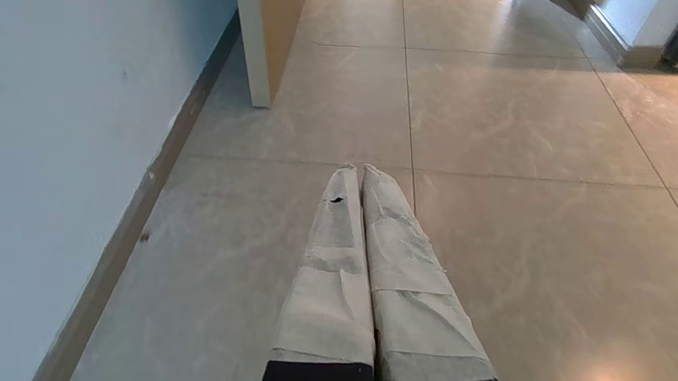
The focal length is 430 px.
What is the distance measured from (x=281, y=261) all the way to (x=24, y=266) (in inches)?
17.59

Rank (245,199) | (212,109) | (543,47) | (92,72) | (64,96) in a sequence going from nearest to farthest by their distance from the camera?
(64,96)
(92,72)
(245,199)
(212,109)
(543,47)

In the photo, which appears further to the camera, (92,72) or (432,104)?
(432,104)

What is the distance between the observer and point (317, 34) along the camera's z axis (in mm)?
1590

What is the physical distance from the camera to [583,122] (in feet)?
4.133

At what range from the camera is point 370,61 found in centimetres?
146.4

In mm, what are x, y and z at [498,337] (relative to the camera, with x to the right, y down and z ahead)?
(290, 269, 791)

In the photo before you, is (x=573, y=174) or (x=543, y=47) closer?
(x=573, y=174)

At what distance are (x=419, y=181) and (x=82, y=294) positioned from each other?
762mm

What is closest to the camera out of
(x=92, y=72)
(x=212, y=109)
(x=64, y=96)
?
(x=64, y=96)

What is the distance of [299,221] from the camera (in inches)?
37.94

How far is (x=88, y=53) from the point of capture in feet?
2.349

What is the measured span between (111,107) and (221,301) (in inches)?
16.88

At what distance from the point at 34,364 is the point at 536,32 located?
5.861 feet

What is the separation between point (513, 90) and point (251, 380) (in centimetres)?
113.9

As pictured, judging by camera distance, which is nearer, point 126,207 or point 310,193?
point 126,207

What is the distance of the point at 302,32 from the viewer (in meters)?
1.596

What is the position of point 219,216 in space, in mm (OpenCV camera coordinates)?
(-274, 59, 963)

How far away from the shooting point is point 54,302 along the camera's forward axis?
26.27 inches

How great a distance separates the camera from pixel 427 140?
117.6cm

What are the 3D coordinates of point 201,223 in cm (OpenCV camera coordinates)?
(-30.9, 7.4, 94.6)

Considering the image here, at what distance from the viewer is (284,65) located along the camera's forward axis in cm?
140.2

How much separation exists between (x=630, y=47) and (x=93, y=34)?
155.3 centimetres
